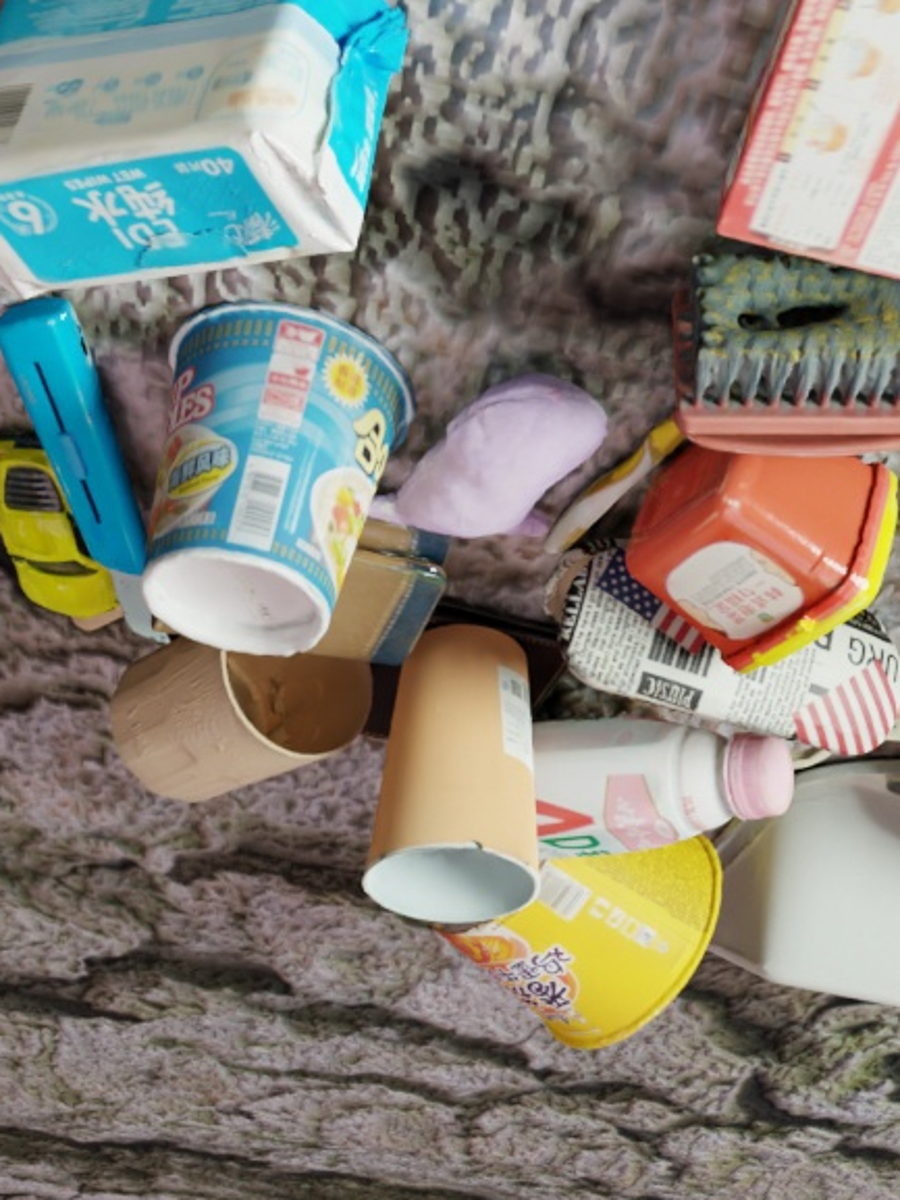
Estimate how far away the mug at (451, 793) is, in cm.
87.6
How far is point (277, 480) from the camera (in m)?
0.69
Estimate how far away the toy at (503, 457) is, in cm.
76.9
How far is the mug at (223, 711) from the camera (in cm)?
90.9
